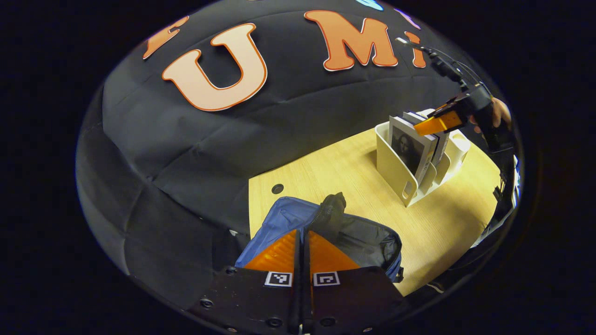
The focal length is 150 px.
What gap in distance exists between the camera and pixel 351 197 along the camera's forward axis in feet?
1.633

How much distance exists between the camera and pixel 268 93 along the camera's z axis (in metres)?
0.427

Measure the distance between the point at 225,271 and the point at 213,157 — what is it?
566 mm

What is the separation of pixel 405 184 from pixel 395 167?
69 mm

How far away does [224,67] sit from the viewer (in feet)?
1.011

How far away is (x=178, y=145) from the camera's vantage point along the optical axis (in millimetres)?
412

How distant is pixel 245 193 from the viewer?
75.1 centimetres

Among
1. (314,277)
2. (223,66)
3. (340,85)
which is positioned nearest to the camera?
(314,277)

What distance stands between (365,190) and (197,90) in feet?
2.287

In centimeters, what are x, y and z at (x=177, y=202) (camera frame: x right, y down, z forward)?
(-56.2, 17.6, 51.7)

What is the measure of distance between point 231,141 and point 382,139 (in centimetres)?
53.4

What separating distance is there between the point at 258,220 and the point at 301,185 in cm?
24.1

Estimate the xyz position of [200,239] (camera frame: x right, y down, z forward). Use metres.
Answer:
(-0.475, 0.396, 0.543)

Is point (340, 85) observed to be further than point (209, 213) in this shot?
No

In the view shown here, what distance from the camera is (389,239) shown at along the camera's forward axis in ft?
0.976

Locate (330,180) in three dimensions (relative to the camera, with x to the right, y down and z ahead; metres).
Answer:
(0.133, 0.050, 0.577)

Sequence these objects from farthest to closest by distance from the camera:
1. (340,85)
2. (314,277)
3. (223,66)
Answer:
1. (340,85)
2. (223,66)
3. (314,277)

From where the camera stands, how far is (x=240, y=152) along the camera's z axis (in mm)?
573

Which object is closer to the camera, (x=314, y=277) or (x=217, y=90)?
(x=314, y=277)

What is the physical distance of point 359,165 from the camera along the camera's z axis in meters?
0.578

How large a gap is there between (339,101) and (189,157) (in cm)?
64.0

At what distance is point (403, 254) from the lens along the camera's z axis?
278 millimetres

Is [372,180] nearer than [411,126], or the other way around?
[411,126]
